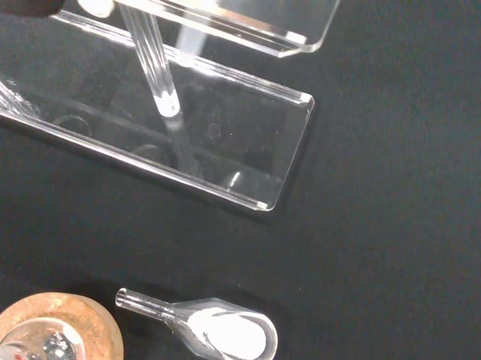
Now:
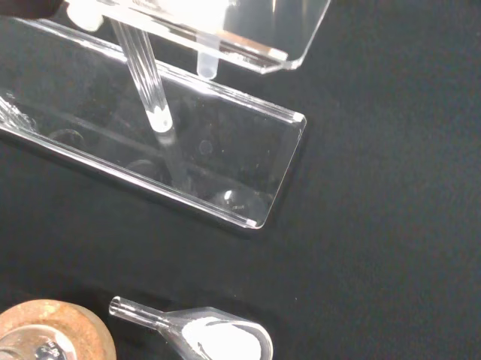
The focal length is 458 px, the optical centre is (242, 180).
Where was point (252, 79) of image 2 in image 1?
[260, 60]
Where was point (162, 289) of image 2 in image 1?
[170, 280]
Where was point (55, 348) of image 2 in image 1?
[64, 341]
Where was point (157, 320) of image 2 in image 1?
[163, 311]
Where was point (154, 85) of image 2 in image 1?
[162, 70]
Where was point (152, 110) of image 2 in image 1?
[159, 95]
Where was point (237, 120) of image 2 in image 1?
[245, 105]
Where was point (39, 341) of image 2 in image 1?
[47, 333]
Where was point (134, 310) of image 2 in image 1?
[140, 301]
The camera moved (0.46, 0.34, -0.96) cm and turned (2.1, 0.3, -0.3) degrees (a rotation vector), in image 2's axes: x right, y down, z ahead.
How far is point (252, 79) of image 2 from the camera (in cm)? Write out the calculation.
Match in image 1: (260, 60)
Lens distortion: small
Without the rotation = (260, 60) rotated by (-2.1, -0.3, 0.3) degrees = (258, 78)
Parallax in x = 258 − 252 = 6 px, too small to triangulate
Depth by eye ≈ 37.5 cm
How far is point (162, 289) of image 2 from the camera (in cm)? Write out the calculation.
Match in image 1: (170, 280)
Lens distortion: small
Without the rotation = (170, 280) rotated by (-2.1, -0.3, 0.3) degrees = (166, 297)
Parallax in y = 297 − 289 = 8 px, too small to triangulate
Depth by eye ≈ 31.7 cm
